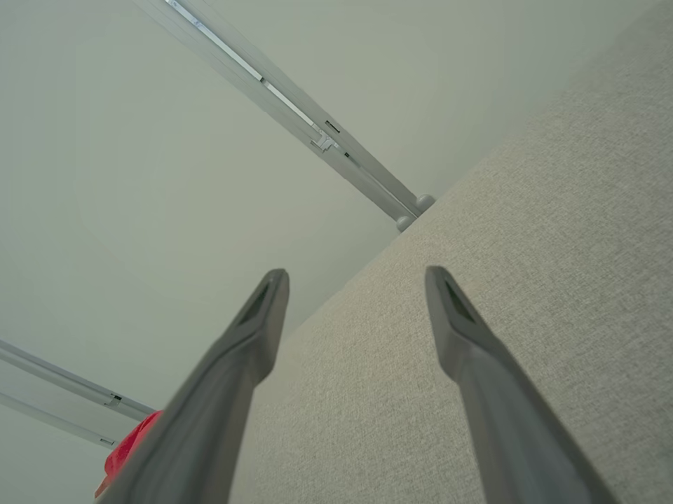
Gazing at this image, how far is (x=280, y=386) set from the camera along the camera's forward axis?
0.448 metres

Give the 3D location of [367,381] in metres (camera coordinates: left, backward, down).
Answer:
(-0.028, -0.305, 0.115)

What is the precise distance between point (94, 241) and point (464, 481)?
0.796 m

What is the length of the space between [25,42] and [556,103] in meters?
0.767

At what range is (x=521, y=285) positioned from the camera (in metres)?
0.236

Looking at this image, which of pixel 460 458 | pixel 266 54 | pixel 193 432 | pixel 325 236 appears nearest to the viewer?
pixel 193 432

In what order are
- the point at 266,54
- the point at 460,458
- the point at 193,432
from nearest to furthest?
1. the point at 193,432
2. the point at 460,458
3. the point at 266,54

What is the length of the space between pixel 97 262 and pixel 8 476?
55.4 cm

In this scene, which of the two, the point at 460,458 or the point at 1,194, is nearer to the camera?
the point at 460,458

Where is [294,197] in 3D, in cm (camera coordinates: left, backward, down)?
(8.5, -70.0, -10.9)

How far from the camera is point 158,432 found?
0.061 meters

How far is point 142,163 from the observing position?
0.641 metres

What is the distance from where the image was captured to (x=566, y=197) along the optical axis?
0.251m

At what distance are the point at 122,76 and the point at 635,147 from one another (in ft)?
2.261

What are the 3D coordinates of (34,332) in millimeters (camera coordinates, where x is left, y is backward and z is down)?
(738, -835, 198)

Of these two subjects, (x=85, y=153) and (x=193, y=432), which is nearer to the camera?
(x=193, y=432)

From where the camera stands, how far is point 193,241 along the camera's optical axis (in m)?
0.735

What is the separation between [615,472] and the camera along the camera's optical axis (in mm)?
143

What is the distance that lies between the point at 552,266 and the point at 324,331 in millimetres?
282

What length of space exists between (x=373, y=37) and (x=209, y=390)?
62.9cm

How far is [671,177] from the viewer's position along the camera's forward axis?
19.7cm

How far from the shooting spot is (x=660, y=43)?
27.3cm

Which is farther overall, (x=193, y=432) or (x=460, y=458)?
(x=460, y=458)
